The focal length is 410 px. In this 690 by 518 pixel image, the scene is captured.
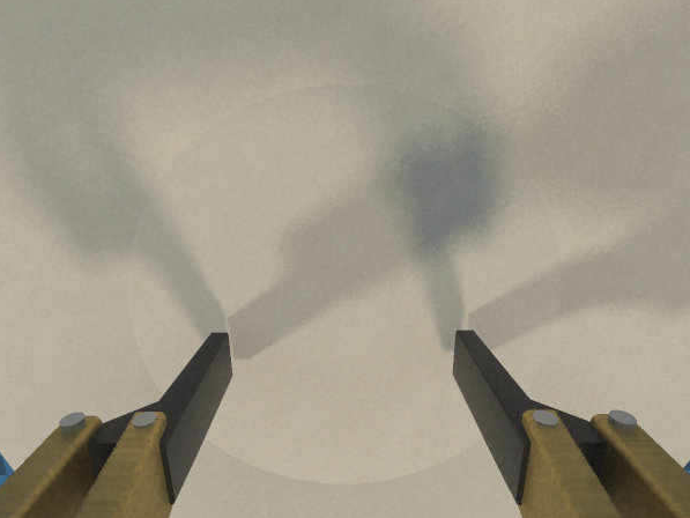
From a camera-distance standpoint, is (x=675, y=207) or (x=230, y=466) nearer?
(x=675, y=207)

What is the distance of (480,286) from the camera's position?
0.129 metres

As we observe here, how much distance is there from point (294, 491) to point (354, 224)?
10.4 centimetres

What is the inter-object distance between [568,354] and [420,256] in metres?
0.059

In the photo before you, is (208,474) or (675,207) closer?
(675,207)

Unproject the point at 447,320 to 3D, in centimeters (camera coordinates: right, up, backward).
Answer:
(3.3, -2.0, -13.2)

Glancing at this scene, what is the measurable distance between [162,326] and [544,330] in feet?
0.406

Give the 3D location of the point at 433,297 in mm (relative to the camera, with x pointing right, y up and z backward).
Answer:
(28, -12, -130)

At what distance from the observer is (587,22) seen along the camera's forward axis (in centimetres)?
10.0

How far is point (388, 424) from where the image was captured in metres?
0.144

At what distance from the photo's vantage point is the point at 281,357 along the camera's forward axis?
0.135 metres

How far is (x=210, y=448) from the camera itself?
0.475 ft

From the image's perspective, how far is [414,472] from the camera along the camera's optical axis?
15.1 cm

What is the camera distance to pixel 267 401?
14.0 centimetres

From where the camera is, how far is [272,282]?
5.00 inches
